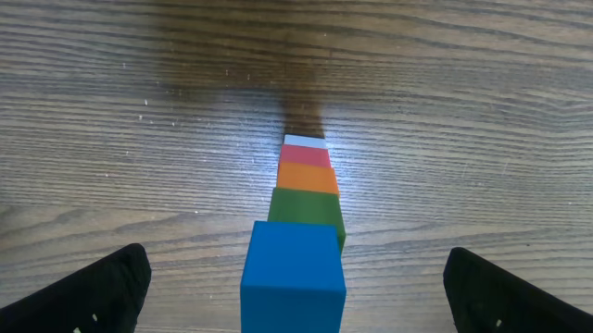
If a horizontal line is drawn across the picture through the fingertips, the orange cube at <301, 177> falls above it.
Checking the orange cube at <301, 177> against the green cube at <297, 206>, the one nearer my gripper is the green cube.
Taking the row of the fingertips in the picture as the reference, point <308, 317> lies below it.
